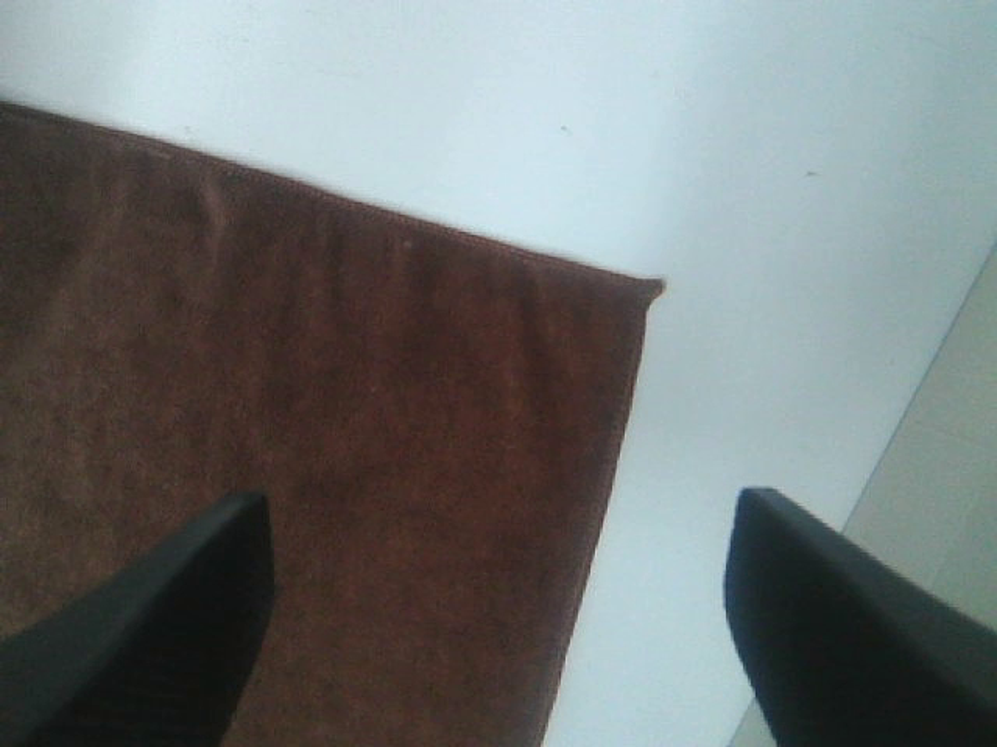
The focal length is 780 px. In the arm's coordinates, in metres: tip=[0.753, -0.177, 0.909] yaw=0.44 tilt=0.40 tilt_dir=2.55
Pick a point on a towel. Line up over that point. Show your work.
Towel: pixel (310, 436)
Where the gripper would land: (583, 426)
Offset right in the picture: about -0.104 m
Offset up in the picture: about -0.007 m
Picture right, in the arm's axes = (cos(yaw), sin(yaw)) = (cos(0.44), sin(0.44)) = (0.905, 0.426)
Picture up, in the arm's axes = (-sin(yaw), cos(yaw)) = (-0.426, 0.905)
Move = offset right * picture right + offset up * picture up = -0.104 * (0.905, 0.426) + (-0.007) * (-0.426, 0.905) = (-0.091, -0.051) m
New position = tip + move = (0.753, -0.177) + (-0.091, -0.051) = (0.662, -0.228) m
Length of the move = sqrt((-0.091)^2 + (-0.051)^2) = 0.104 m
Lined up before the move (within 0.02 m)? 0.104 >= 0.02, so no
